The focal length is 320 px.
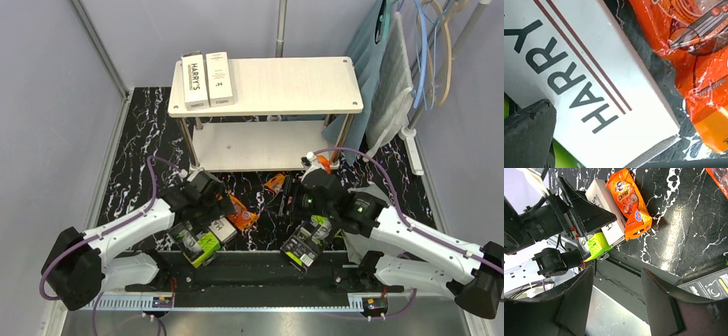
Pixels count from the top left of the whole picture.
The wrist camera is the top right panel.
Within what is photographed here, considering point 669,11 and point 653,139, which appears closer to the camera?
point 669,11

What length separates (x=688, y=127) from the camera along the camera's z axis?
0.777 ft

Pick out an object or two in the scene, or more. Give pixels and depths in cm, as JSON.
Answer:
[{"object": "orange BIC pack", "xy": [700, 8], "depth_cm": 16.3}]

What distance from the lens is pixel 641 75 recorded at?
156mm

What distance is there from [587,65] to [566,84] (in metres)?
0.013

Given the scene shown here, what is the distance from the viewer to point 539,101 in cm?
14.4

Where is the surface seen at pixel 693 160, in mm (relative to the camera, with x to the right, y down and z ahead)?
(67, 66, 272)

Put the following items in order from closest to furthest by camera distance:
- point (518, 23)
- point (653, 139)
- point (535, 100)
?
point (518, 23), point (535, 100), point (653, 139)

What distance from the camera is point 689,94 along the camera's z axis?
18.3 cm

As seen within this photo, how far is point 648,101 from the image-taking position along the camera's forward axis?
167 millimetres

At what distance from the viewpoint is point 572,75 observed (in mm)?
145

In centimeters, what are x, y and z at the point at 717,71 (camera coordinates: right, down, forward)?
(5.9, -0.8, 18.1)

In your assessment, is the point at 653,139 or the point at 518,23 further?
the point at 653,139

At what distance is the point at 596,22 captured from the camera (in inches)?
5.27

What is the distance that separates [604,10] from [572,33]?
0.054ft

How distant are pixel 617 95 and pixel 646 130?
3.3 centimetres

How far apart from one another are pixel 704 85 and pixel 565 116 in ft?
0.269

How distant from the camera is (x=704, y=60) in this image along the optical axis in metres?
0.178
